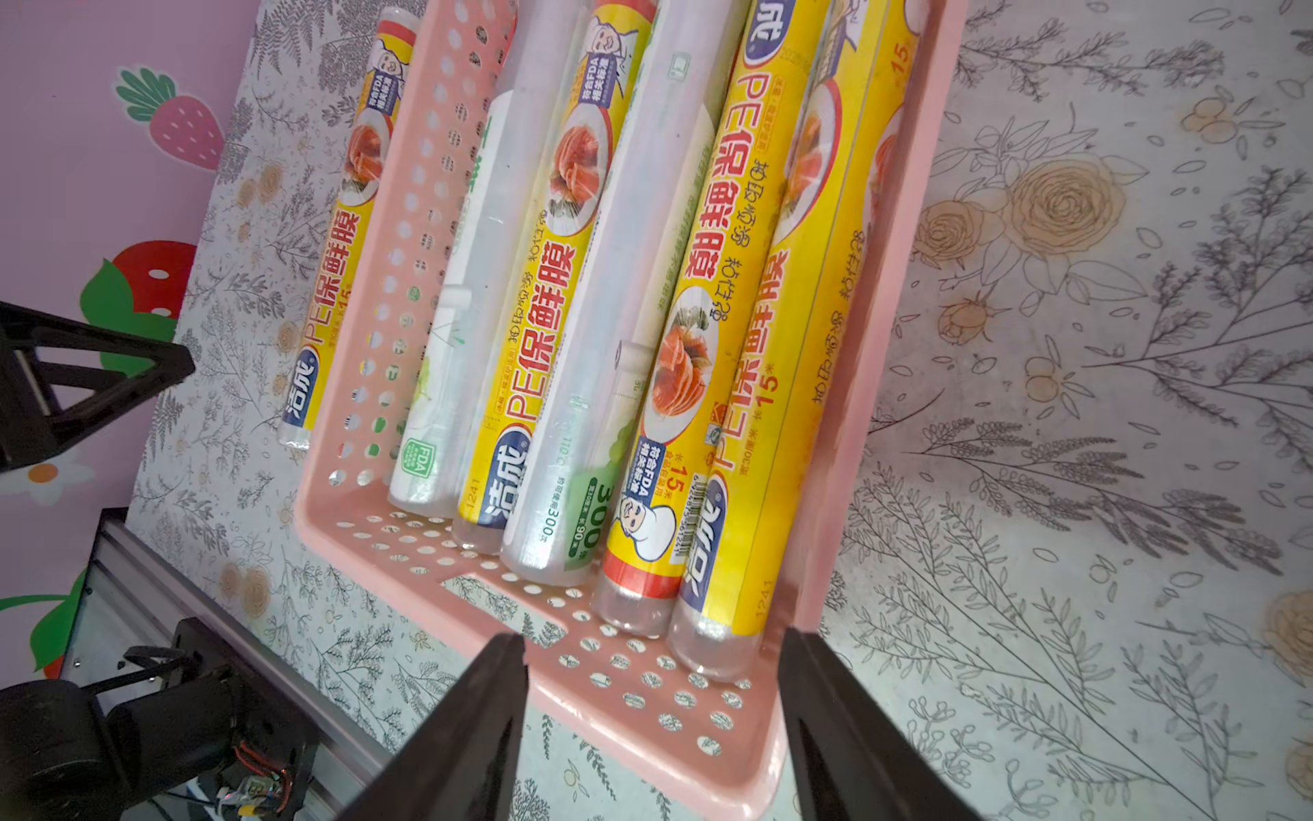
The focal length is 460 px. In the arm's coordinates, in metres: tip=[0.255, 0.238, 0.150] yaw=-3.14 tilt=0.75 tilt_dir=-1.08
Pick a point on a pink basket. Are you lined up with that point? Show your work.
Pink basket: at (641, 682)
Spot straight below the gripper: (750, 582)
Gap right in the image ≈ -0.042 m
Gap up in the image ≈ -0.037 m
Image right, in the arm's axes = (cos(yaw), sin(yaw)) = (cos(-3.14), sin(-3.14)) = (-1.000, -0.002)
Image up, in the arm's axes = (-sin(yaw), cos(yaw)) = (0.002, -1.000)
Move = gap right × image right + gap up × image up = -0.042 × (-1.000, -0.002) + (-0.037) × (0.002, -1.000) = (0.042, 0.037) m
New position = tip + move = (0.255, 0.238) + (0.042, 0.037) = (0.297, 0.275) m
Distance to move = √(0.042² + 0.037²) = 0.056 m
Lined up (within 0.02 m)? 0.056 ≥ 0.02, so no
